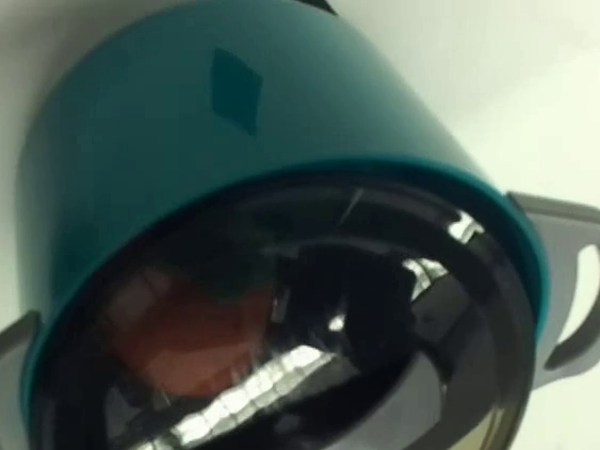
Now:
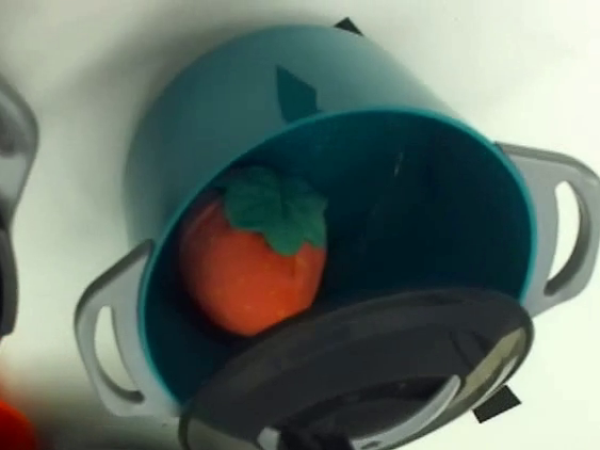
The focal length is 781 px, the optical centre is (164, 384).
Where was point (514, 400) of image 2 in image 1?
hidden
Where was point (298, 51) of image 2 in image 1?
[249, 35]
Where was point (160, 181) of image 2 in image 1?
[54, 220]
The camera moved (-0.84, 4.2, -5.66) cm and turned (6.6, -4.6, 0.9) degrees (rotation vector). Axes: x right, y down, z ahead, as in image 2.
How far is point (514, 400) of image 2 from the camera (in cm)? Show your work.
In image 1: hidden, so can't triangulate
Depth by eye ~ 38.0 cm
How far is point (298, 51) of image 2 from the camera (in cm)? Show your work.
In image 1: (249, 35)
Lens distortion: small
Without the rotation = (249, 35) rotated by (-6.6, 4.6, -0.9) degrees = (303, 133)
Parallax in y = 133 - 51 = 82 px
Pixels from centre = 133 - 384 = -251 px
Depth = (focal length * move down - pixels from centre * move ahead) / parallax = (781 * 4.2 - (-251) * (-5.66)) / 82 = (3280.2 - 1420.66) / 82 = 1859.54 / 82 = 22.7 cm
